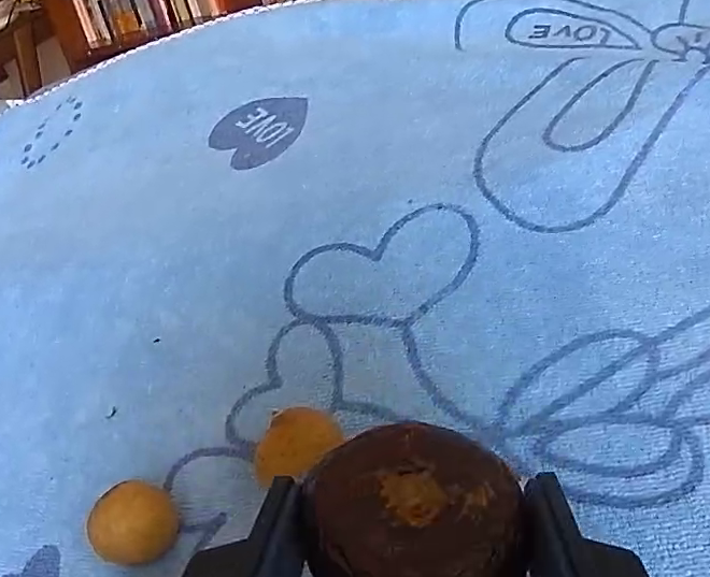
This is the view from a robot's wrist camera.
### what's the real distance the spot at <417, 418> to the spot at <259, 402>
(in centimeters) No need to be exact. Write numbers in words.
Six centimetres.

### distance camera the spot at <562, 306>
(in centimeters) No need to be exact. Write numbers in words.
Twenty-one centimetres.

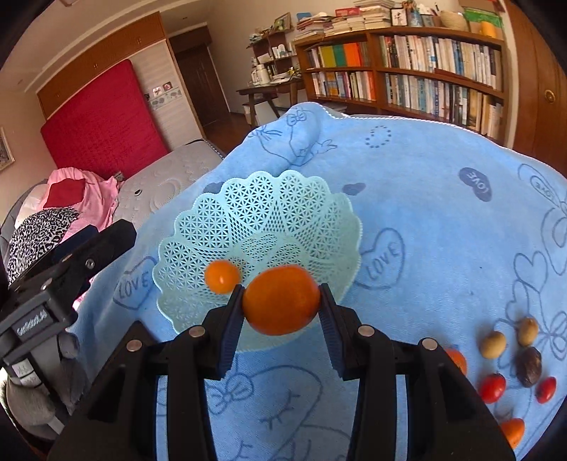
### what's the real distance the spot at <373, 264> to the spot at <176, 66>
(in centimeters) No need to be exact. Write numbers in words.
Three hundred eighty-four centimetres.

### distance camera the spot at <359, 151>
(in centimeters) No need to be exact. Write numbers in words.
Thirty-six centimetres.

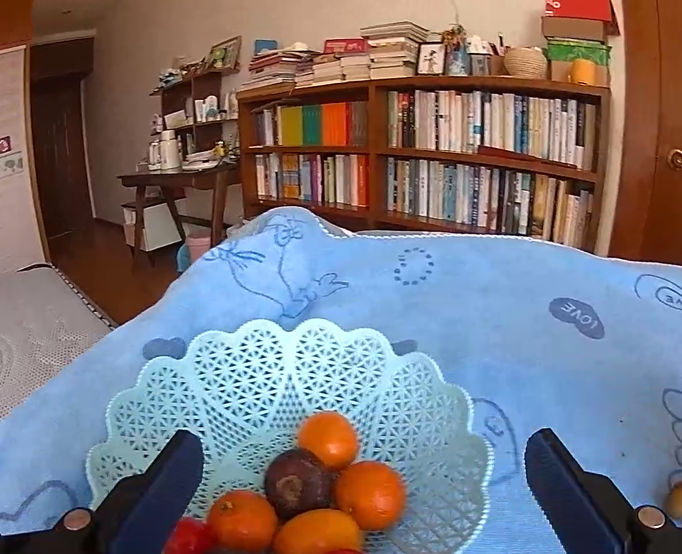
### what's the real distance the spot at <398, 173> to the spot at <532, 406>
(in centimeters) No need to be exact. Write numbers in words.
One hundred thirty-one centimetres.

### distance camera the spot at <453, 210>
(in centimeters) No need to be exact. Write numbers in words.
One hundred thirty-eight centimetres.

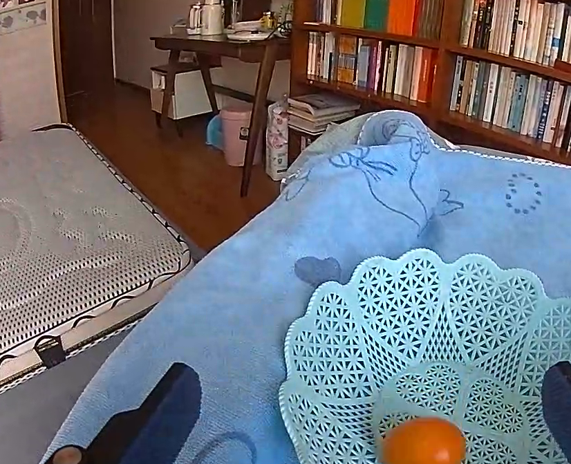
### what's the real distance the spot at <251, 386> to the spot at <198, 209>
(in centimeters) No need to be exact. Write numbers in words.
One hundred eighty-eight centimetres.

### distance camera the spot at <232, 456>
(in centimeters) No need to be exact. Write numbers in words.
Eighteen centimetres.

